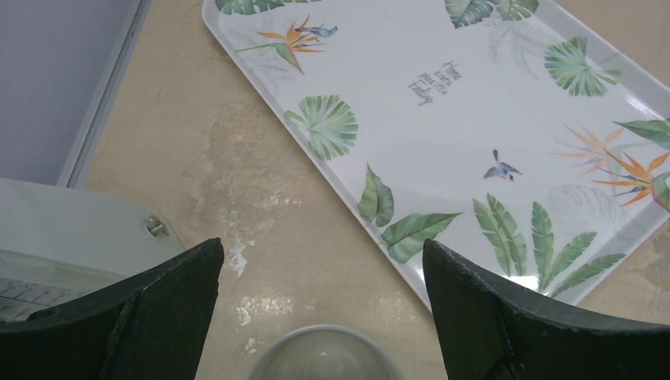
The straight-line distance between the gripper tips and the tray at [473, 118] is 9 in.
